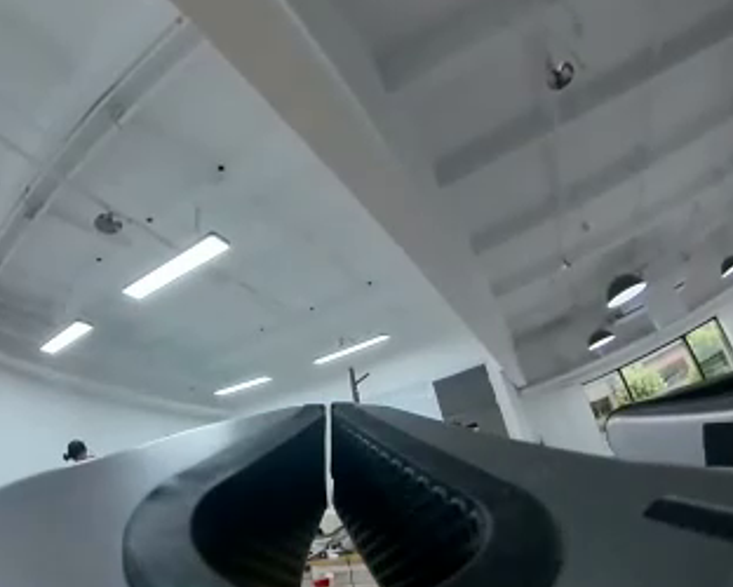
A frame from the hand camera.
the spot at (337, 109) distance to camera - 104.0 centimetres
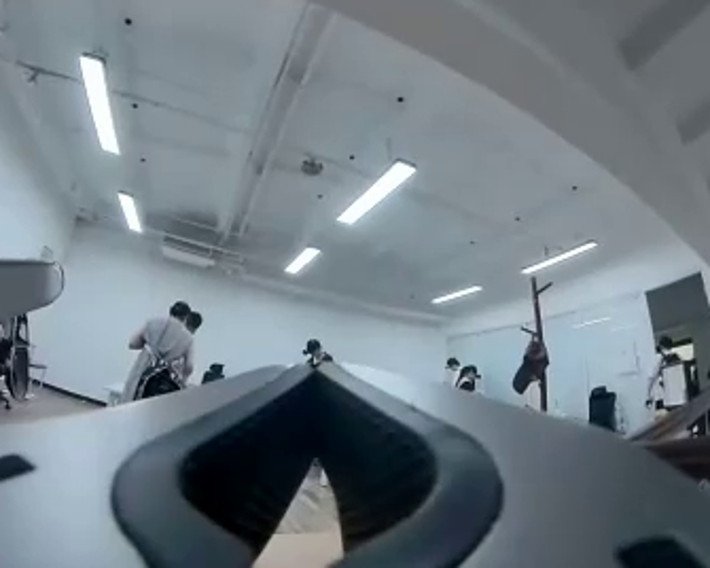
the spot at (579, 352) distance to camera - 497.2 centimetres
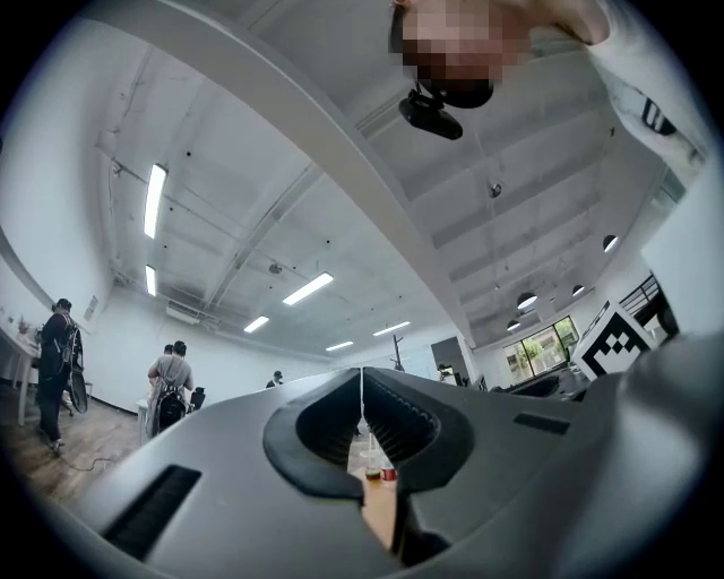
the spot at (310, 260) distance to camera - 344.8 centimetres
